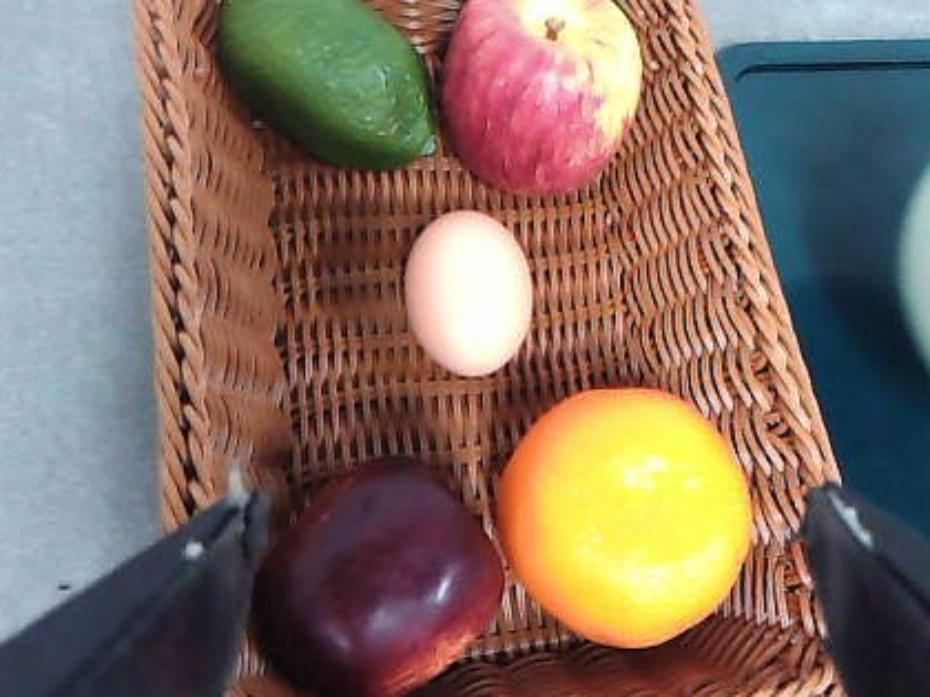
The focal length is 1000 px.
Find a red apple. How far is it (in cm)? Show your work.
Location: (543, 71)
Edges: (443, 79), (637, 91)
Apparent span = √((637 − 443)² + (91 − 79)²) = 194 px
True span ≈ 6.7 cm
Depth = focal length × true span ÷ apparent span = 1000 × 6.7 ÷ 194 = 34.5 cm
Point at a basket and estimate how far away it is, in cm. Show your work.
Location: (297, 377)
Edges: (156, 357), (789, 323)
Apparent span = √((789 − 156)² + (357 − 323)²) = 634 px
True span ≈ 19.6 cm
Depth = focal length × true span ÷ apparent span = 1000 × 19.6 ÷ 634 = 30.9 cm
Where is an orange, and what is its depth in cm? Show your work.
Location: (621, 496)
Edges: (536, 424), (716, 604)
Apparent span = √((716 − 536)² + (604 − 424)²) = 255 px
True span ≈ 7.4 cm
Depth = focal length × true span ÷ apparent span = 1000 × 7.4 ÷ 255 = 29.0 cm
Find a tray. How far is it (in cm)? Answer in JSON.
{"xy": [842, 120], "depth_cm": 45.0}
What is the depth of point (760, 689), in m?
0.289
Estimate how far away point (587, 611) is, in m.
0.288
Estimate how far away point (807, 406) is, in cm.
32.2
